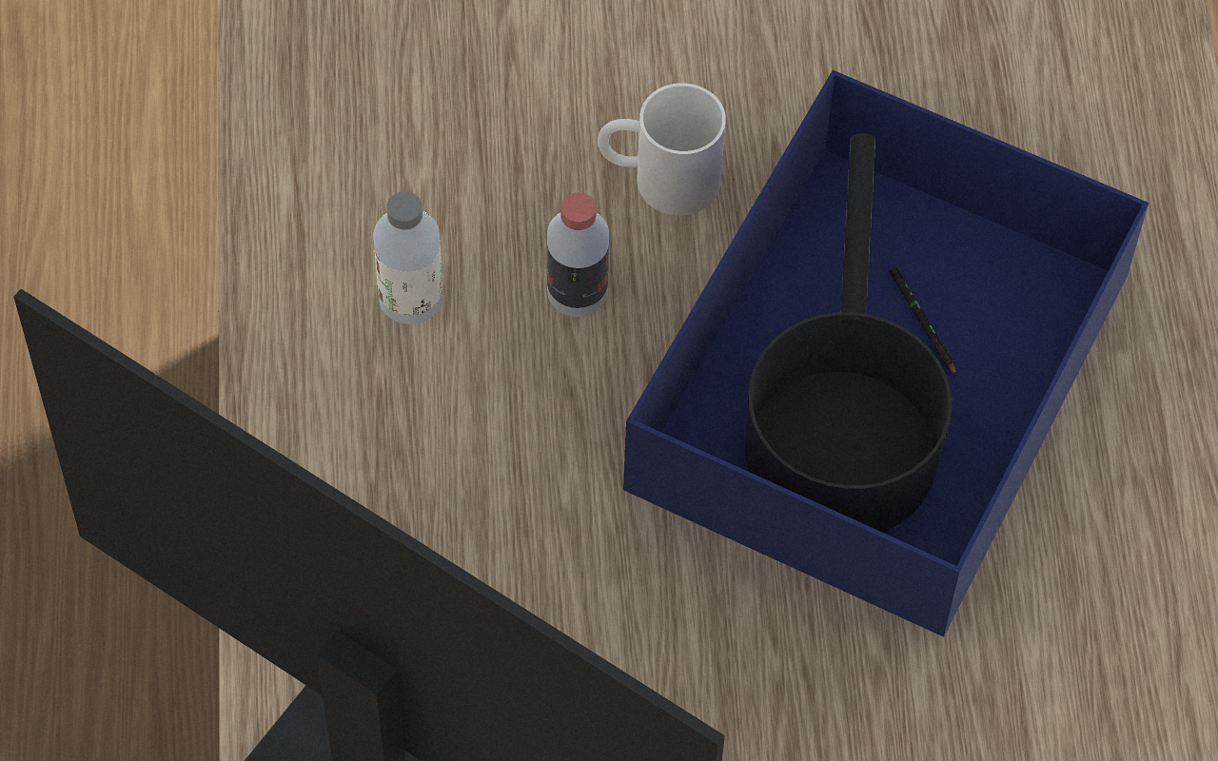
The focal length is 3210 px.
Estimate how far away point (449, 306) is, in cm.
283.0
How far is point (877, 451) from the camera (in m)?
2.755
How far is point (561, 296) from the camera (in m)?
2.804
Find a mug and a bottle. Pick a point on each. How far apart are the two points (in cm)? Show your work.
Mug: pixel (675, 148), depth ≈ 291.3 cm
Bottle: pixel (408, 261), depth ≈ 273.2 cm
Gap in the image plane ≈ 25.5 cm
Depth gap = 291.3 - 273.2 = 18.1 cm
Total distance = √(gap in the image plane² + depth gap²) = √(25.5² + 18.1²) = 31.3 cm
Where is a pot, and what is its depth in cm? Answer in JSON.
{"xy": [850, 394], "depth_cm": 278.3}
